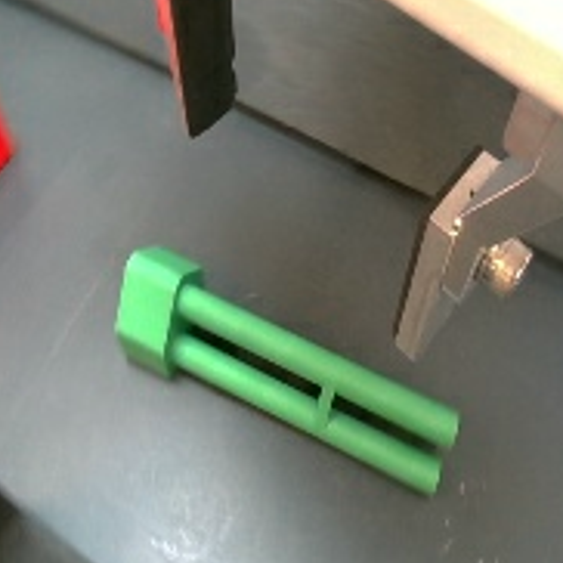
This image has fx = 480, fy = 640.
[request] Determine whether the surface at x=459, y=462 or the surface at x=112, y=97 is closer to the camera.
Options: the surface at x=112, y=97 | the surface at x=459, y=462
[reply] the surface at x=459, y=462
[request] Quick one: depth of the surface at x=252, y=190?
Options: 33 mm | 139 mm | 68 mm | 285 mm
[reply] 285 mm
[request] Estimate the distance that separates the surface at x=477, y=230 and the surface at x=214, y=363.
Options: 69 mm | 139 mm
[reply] 139 mm
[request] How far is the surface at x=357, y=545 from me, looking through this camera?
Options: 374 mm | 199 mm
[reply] 199 mm
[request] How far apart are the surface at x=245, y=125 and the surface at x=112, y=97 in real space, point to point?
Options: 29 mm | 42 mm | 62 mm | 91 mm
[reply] 91 mm
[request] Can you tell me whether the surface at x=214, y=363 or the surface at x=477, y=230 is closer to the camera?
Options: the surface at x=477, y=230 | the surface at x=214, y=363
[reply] the surface at x=477, y=230
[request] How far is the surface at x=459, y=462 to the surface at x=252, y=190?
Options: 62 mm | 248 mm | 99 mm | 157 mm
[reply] 157 mm
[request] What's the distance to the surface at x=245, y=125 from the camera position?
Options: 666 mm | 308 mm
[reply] 308 mm
